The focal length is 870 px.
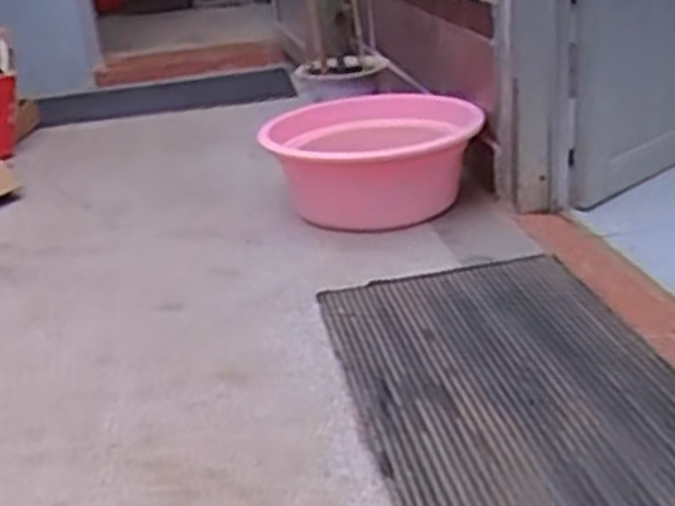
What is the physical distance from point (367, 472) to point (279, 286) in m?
0.547

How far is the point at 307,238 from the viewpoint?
5.800 ft

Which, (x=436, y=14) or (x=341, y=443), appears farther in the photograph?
(x=436, y=14)

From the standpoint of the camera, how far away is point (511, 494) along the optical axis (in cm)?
96.8

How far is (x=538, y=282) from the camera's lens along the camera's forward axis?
1.372m

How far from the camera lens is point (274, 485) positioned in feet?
3.323

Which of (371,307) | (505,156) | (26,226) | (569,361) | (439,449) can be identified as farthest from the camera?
(26,226)

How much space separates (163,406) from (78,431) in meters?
0.117

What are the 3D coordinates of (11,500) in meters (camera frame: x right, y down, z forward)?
(-0.398, 0.302, 1.054)

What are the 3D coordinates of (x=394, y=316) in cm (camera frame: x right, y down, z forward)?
(8.9, 10.0, 136.9)

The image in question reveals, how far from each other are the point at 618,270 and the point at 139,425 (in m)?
0.777

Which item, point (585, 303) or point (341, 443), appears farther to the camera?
point (585, 303)

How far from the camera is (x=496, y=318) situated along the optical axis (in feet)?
4.276

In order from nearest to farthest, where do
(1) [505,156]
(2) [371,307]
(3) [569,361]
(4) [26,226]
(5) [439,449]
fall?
(5) [439,449]
(3) [569,361]
(2) [371,307]
(1) [505,156]
(4) [26,226]

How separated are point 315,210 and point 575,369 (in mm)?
730

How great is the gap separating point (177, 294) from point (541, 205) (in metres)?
0.687

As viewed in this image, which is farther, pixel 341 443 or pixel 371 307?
pixel 371 307

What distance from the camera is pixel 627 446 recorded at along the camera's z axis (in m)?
1.020

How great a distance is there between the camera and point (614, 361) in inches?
46.47

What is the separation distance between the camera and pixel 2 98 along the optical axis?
246.7cm

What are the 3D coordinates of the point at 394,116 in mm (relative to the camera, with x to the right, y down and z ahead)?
(123, -295, 1891)

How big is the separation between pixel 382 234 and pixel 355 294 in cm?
22.7

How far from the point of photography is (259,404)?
1174 millimetres
